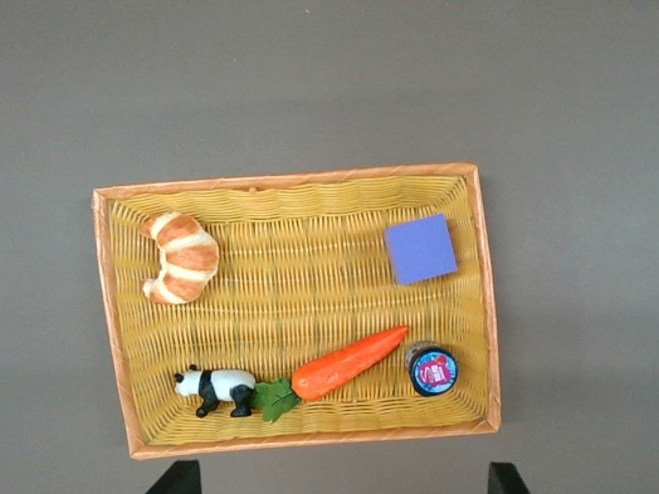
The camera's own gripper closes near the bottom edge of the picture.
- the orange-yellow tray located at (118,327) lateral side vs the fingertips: left
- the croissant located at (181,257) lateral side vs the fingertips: left
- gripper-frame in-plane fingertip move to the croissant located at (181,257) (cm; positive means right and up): (-19.2, 8.4)
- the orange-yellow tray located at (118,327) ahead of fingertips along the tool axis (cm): 34.6
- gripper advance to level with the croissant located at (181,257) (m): 0.352
